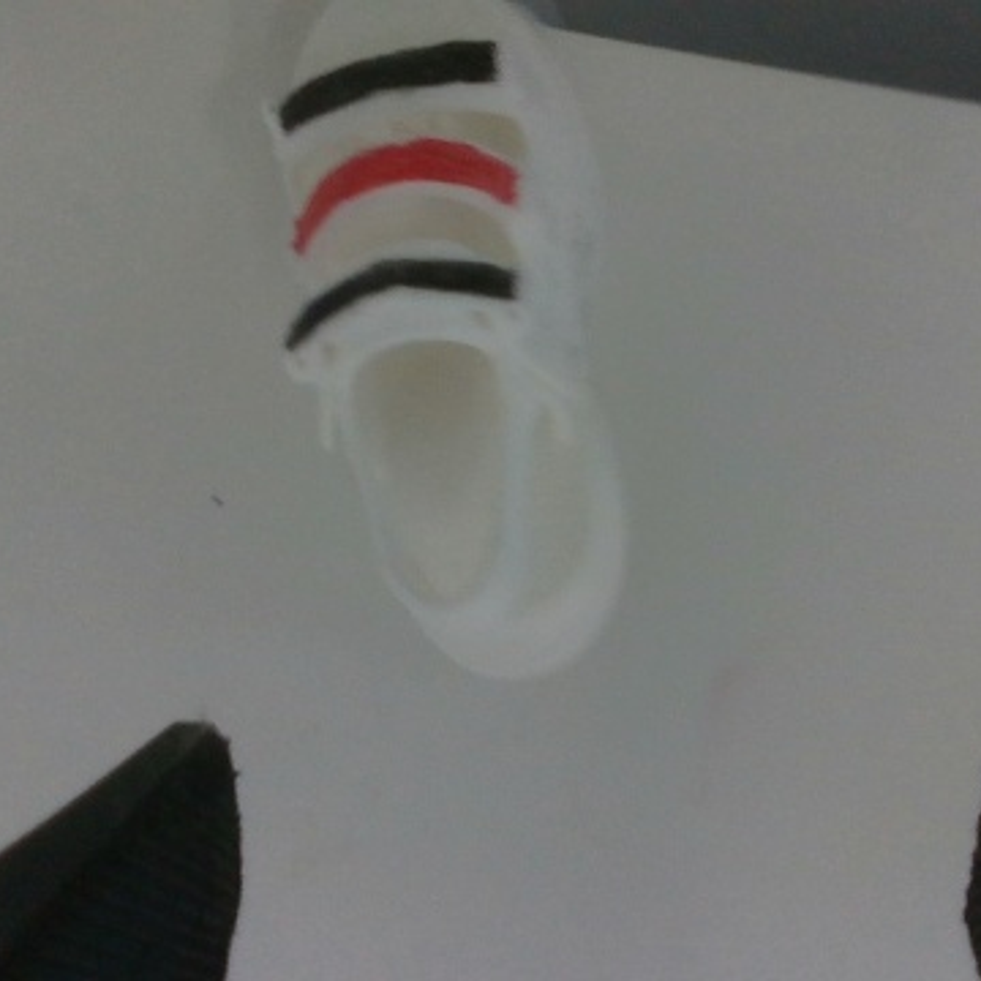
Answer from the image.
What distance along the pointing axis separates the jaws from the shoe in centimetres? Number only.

9.6

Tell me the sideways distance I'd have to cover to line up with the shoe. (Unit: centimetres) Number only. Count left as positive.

2.1

